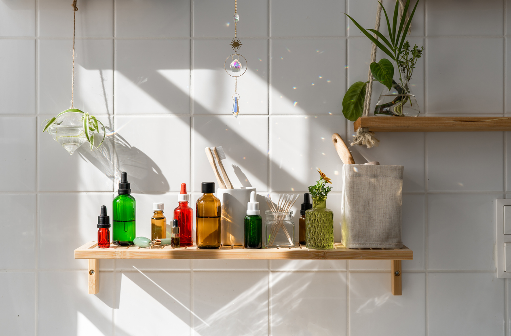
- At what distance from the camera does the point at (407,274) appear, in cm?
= 84.2
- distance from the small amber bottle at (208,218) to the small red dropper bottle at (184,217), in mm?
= 54
